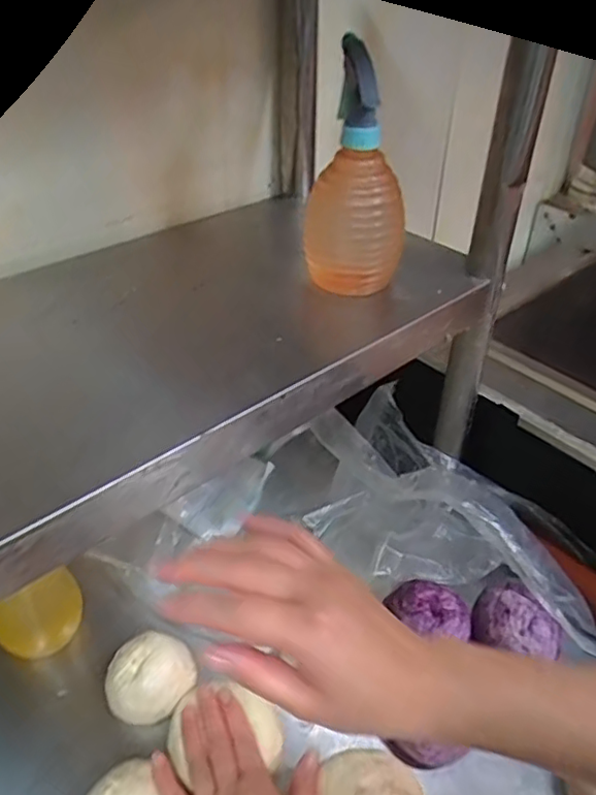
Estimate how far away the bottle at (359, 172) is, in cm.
51.5
